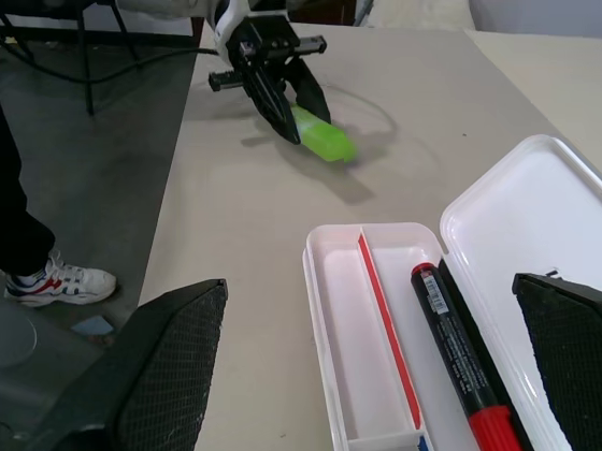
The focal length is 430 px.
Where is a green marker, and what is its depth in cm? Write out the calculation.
Pixel: (320, 136)
Edge pixels: (295, 124), (354, 157)
Size in the image = sqrt((354 - 295)^2 + (157 - 124)^2) = 68 px
Real size ≈ 5.4 cm
Distance from the camera = focal length * real size / size in the image = 430 * 5.4 / 68 = 34.1 cm
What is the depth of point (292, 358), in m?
0.23
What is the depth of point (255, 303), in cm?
25.1
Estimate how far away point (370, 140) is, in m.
0.38
